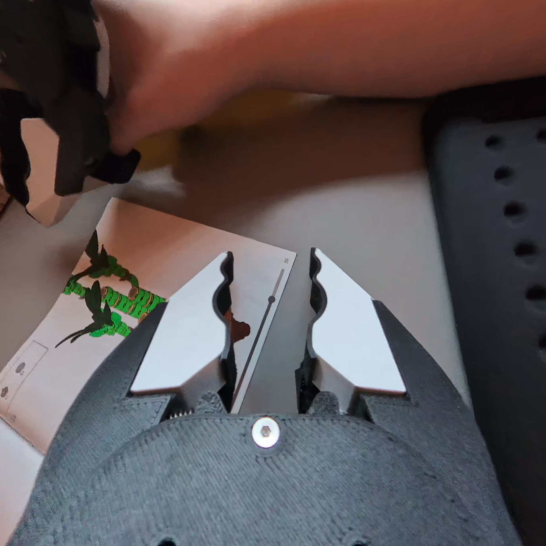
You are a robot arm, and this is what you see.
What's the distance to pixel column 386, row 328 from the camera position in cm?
8.0cm.
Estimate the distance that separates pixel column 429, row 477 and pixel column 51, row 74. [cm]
18.6cm.
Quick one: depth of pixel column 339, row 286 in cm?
10.0cm.
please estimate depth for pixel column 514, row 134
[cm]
12.6cm.
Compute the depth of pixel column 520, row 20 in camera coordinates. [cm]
11.2cm.
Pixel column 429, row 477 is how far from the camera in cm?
4.4cm.
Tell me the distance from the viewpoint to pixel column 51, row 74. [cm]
10.0cm.
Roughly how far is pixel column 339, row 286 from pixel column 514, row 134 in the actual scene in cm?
13.5cm.
